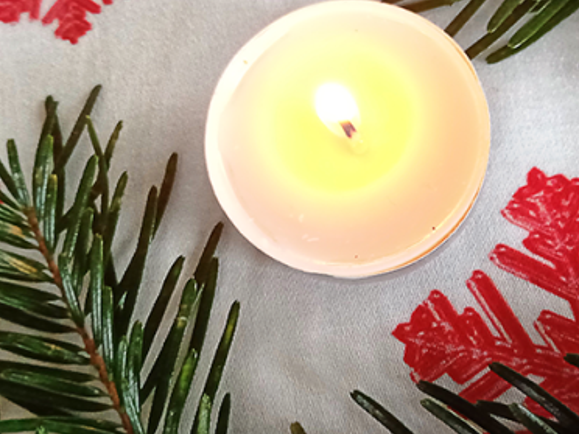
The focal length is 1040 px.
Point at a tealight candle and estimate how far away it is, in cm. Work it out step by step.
Position in the image: (349, 137)
Endpoints: (212, 181), (483, 97)
Size in pixels = sqrt((483 - 212)^2 + (181 - 97)^2) = 284 px
True size: about 3.9 cm
Distance from the camera = focal length * true size / size in pixels = 1040 * 3.9 / 284 = 14.3 cm
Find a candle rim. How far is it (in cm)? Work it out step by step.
Position in the image: (226, 182)
Endpoints: (226, 67), (453, 229)
Size in pixels = sqrt((453 - 226)^2 + (229 - 67)^2) = 279 px
True size: about 3.7 cm
Distance from the camera = focal length * true size / size in pixels = 1040 * 3.7 / 279 = 13.8 cm
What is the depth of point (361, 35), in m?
0.143
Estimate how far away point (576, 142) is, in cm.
14.9
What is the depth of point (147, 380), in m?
0.126
